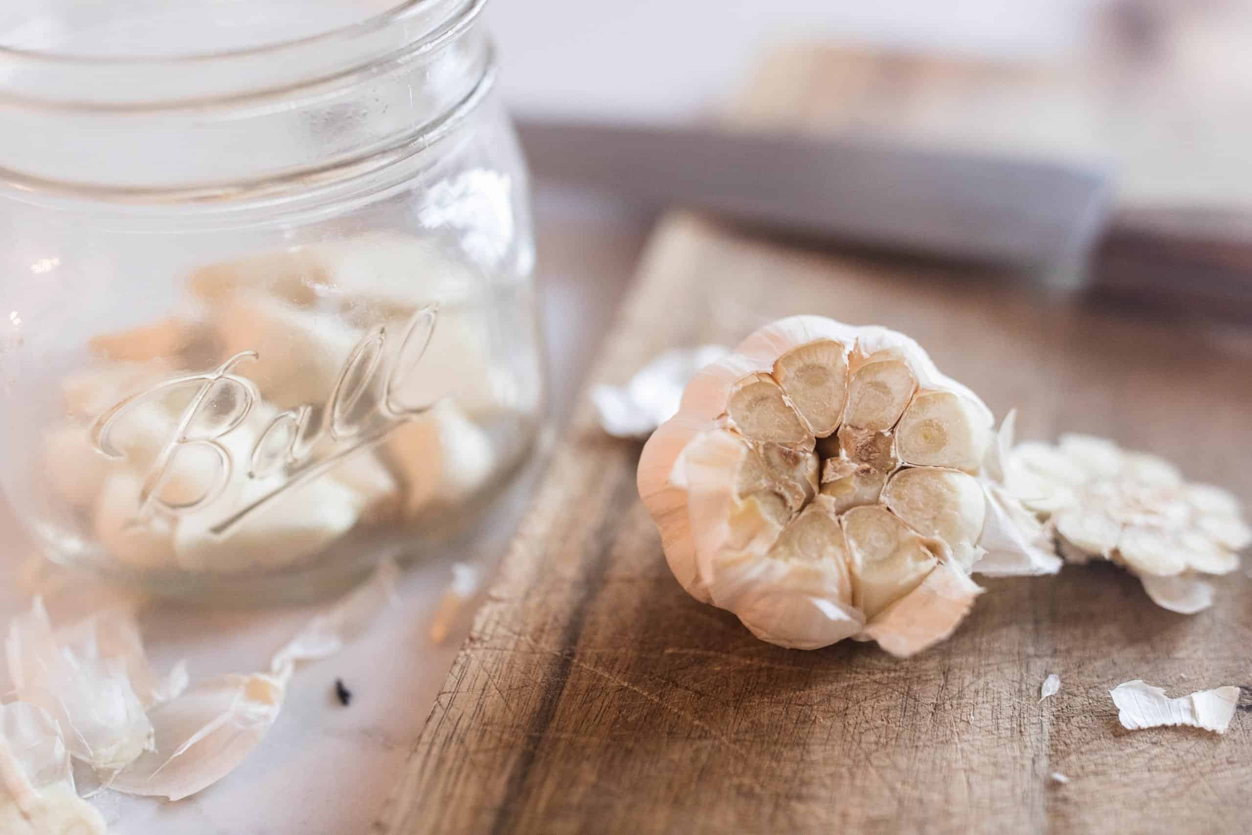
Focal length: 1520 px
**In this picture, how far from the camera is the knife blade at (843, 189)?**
Maybe 32 cm.

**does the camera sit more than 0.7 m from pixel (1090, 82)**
No

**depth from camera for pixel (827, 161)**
Around 33 cm.

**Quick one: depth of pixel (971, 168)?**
33 cm from the camera.

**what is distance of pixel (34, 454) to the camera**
Roughly 23 cm.

